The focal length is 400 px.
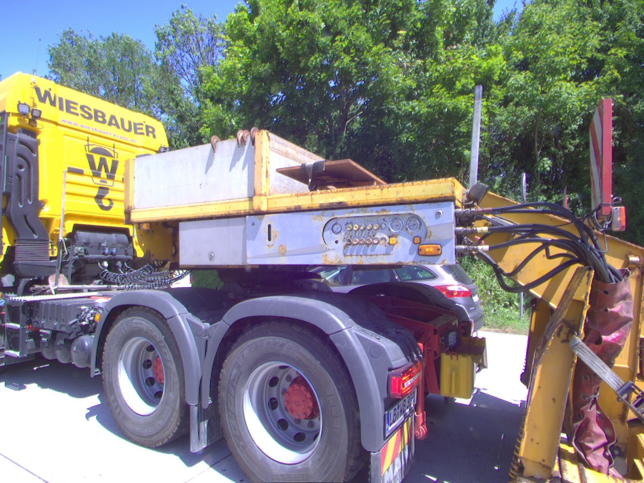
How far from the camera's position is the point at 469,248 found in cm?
211

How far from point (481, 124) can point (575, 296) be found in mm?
1019

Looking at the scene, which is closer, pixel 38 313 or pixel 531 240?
pixel 531 240

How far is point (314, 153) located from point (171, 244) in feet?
4.56

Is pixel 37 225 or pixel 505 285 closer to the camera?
pixel 505 285

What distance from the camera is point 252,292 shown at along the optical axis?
3415 mm

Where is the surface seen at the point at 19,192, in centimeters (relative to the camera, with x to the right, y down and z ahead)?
(-352, -54, 445)

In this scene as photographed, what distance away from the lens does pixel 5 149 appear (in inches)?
171

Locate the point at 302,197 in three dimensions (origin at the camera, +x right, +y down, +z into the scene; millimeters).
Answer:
(-115, -246, 2285)

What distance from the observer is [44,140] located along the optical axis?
4.75 meters

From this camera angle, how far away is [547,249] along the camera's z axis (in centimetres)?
223

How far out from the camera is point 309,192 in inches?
102

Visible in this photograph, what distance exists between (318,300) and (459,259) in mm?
2127

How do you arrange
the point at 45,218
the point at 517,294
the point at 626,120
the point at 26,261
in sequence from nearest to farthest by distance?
the point at 626,120 < the point at 517,294 < the point at 26,261 < the point at 45,218

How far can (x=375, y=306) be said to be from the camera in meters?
3.78

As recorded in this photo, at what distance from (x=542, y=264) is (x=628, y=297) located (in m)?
0.35

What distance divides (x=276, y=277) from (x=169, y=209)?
3.21ft

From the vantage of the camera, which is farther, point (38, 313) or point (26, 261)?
point (26, 261)

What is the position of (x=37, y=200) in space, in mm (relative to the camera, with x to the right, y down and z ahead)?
(-3425, -479, 4597)

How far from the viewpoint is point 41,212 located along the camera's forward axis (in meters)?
4.69

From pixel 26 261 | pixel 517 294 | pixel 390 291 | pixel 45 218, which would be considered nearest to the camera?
pixel 517 294

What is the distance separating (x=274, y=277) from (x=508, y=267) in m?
1.62

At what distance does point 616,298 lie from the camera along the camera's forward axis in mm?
1758
